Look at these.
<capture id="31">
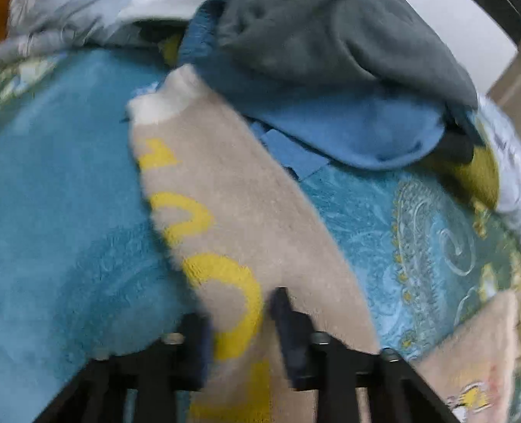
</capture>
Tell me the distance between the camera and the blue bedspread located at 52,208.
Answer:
~14.9 cm
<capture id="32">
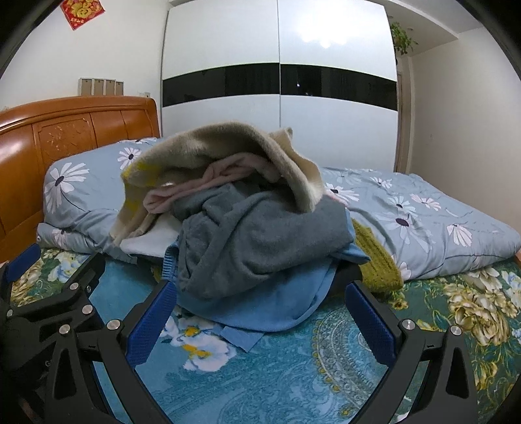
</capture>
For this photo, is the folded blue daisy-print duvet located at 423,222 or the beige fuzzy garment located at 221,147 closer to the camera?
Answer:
The beige fuzzy garment
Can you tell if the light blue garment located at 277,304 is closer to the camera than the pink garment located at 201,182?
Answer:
Yes
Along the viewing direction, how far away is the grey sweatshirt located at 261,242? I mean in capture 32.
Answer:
~27.9 cm
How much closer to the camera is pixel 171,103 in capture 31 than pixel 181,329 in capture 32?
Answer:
7.9 cm
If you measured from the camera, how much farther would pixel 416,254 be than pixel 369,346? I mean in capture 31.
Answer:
~6.1 cm
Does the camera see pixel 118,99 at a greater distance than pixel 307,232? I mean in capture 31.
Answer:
Yes
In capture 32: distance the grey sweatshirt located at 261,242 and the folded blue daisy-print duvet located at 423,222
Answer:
~48.9 cm
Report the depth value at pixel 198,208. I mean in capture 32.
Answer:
~31.4 cm
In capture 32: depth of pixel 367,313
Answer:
~8.3 cm
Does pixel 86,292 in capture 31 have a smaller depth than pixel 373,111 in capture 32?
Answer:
Yes
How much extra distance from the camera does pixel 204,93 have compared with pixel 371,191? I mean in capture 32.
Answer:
~65.1 cm
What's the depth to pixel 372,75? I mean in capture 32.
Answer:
~113.6 cm
